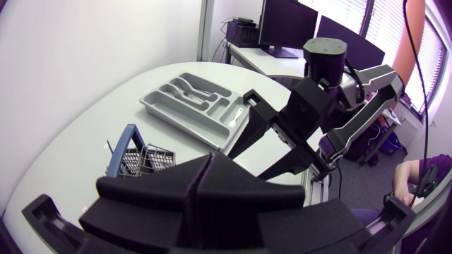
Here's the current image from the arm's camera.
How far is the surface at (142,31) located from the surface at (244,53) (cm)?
79.4 centimetres.
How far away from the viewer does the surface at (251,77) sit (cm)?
89.3 centimetres.
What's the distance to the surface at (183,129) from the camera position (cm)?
51.6 centimetres.
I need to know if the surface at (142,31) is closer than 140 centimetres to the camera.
Yes.
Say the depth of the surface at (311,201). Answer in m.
0.333 metres.
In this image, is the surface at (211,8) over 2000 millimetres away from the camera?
No.
